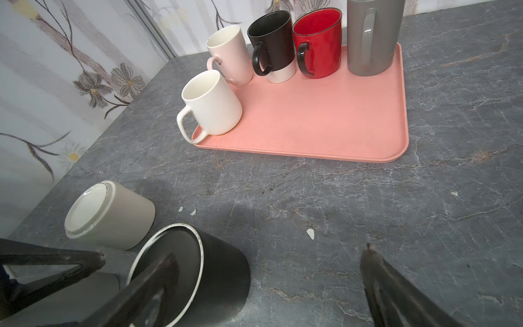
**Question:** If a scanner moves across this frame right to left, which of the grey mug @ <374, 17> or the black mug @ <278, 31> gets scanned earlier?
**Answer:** the grey mug

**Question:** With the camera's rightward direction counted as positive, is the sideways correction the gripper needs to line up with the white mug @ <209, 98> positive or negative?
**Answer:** negative

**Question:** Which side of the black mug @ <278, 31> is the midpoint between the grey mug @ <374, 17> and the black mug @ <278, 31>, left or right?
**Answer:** right

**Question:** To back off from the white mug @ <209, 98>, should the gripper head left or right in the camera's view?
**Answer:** right

